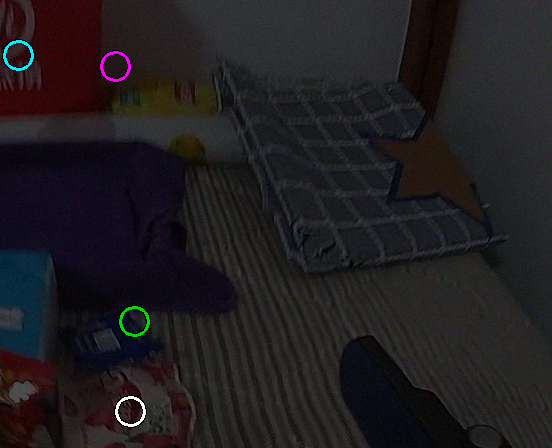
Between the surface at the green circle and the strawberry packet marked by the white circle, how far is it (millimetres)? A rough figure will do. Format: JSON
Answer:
{"estimate_mm": 70}
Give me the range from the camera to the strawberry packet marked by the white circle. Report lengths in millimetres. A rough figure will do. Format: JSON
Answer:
{"estimate_mm": 223}
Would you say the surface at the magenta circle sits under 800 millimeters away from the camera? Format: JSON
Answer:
{"estimate": true}
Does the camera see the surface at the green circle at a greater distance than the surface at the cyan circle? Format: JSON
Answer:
{"estimate": false}
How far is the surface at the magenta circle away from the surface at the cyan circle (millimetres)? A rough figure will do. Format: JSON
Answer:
{"estimate_mm": 163}
